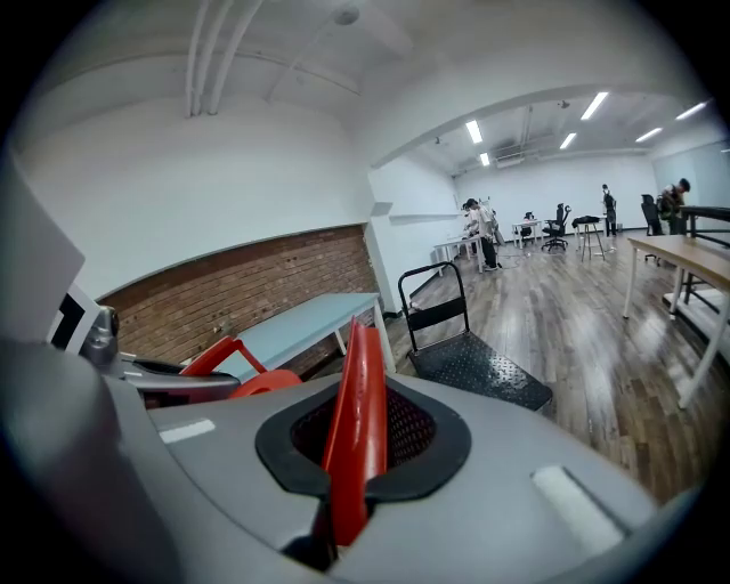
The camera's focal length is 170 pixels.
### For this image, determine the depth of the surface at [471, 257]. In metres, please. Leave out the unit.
4.58

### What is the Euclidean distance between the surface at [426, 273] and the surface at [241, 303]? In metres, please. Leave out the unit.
3.17

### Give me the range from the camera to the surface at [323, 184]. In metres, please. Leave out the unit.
1.61

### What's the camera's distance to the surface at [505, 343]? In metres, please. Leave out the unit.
1.19

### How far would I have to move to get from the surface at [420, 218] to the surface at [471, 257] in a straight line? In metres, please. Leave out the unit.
2.37

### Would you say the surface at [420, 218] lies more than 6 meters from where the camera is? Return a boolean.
False

